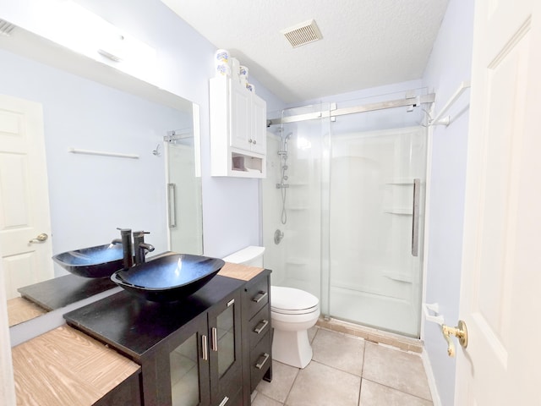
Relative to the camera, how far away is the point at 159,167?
134 centimetres

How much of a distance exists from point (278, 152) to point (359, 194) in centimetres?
107

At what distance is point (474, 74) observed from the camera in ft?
2.17

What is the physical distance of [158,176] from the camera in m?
1.34

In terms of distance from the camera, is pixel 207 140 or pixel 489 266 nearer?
pixel 489 266

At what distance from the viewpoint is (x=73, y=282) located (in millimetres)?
1035

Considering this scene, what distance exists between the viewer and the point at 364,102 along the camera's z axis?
262 centimetres

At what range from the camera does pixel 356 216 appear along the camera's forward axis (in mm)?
2713

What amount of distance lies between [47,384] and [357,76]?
2.86 m

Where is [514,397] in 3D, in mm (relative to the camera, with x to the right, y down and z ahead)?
(424, 338, 394)

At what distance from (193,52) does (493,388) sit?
2.09 metres

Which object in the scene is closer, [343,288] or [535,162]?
[535,162]

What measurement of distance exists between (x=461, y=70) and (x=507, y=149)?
1036 mm

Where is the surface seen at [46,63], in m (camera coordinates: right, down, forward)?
(-0.90, -0.56, 0.91)

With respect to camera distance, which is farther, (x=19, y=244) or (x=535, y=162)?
(x=19, y=244)

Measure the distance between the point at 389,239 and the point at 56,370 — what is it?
2.70 metres

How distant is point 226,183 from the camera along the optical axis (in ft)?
6.38

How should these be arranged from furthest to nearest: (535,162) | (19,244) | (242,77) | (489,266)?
(242,77) > (19,244) > (489,266) > (535,162)

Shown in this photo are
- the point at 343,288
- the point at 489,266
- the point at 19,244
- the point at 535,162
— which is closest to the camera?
the point at 535,162

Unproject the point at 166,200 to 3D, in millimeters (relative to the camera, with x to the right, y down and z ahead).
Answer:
(-649, -18, 1408)

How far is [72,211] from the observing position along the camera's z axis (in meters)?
0.99

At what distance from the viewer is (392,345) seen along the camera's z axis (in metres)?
1.98

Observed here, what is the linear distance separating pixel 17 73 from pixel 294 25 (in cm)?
150
